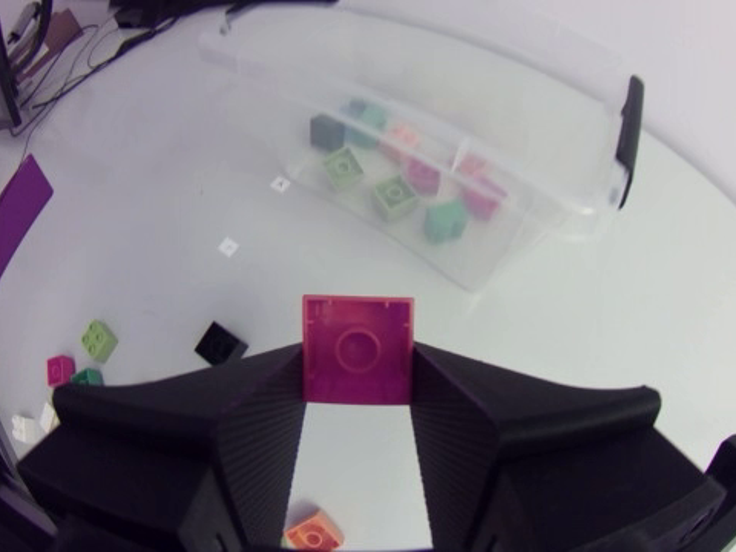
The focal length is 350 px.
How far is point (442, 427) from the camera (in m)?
0.065
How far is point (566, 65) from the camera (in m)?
0.207
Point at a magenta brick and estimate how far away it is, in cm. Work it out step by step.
Pixel: (356, 351)
Edge pixels: (358, 296), (358, 404)
Size in pixels = 404 - 296 = 108 px
Real size ≈ 3.2 cm
Distance = focal length · real size / size in pixels = 350 · 3.2 / 108 = 10.4 cm
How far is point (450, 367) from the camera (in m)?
0.071
